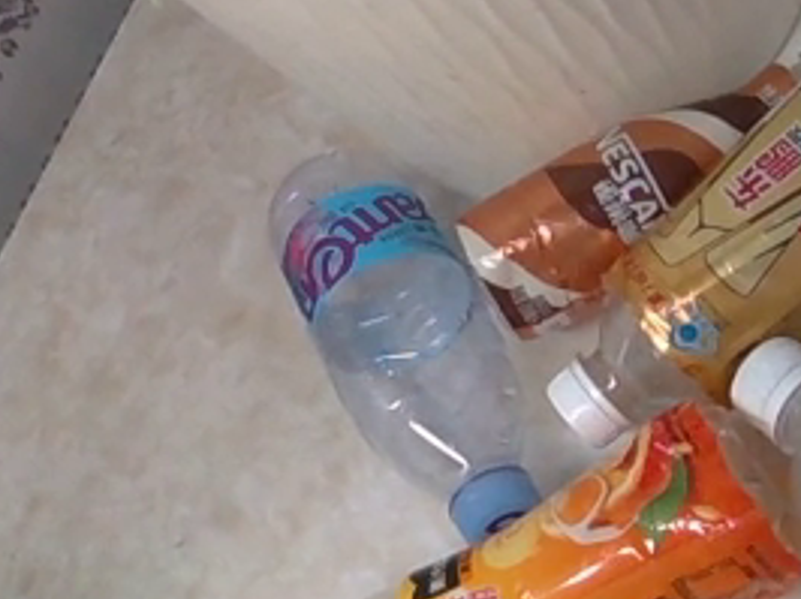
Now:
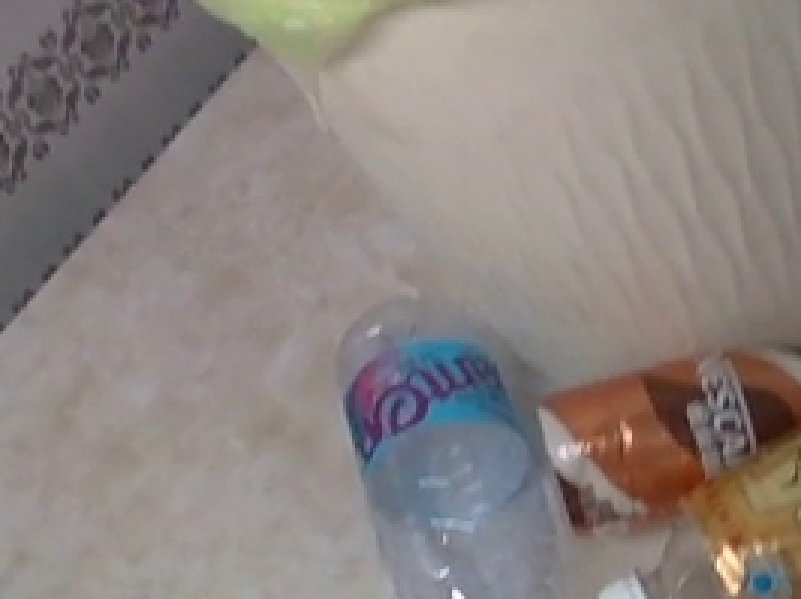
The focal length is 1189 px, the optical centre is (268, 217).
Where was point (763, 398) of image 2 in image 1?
[665, 158]
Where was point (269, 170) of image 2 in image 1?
[189, 74]
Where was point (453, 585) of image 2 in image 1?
[407, 414]
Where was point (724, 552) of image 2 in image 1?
[646, 313]
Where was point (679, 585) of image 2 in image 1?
[620, 359]
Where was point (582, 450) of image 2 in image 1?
[504, 254]
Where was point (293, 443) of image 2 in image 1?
[258, 327]
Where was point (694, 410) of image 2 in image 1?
[601, 188]
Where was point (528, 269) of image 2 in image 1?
[410, 92]
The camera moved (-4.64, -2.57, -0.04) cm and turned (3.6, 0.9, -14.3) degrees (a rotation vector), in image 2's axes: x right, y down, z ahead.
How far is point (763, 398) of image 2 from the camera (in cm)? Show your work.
In image 1: (665, 158)
Lens distortion: small
Corrected for the turn = (665, 158) rotated by (-3.6, -0.9, 14.3) degrees = (638, 329)
Shift in x = 638 - 763 = -125 px
Pixels from centre = 638 - 268 = 370 px
Depth = (focal length * move right - pixels from centre * move ahead) / shift = (1189 * (-4.64) - 370 * (-0.04)) / (-125) = (-5516.96 - (-14.8)) / (-125) = -5502.16 / (-125) = 44.0 cm
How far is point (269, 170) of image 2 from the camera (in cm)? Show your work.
In image 1: (189, 74)
Lens distortion: small
Corrected for the turn = (189, 74) rotated by (-3.6, -0.9, 14.3) degrees = (199, 131)
Shift in x = 199 - 269 = -70 px
Pixels from centre = 199 - 268 = -69 px
Depth = (focal length * move right - pixels from centre * move ahead) / shift = (1189 * (-4.64) - (-69) * (-0.04)) / (-70) = (-5516.96 - 2.76) / (-70) = -5519.72 / (-70) = 78.9 cm
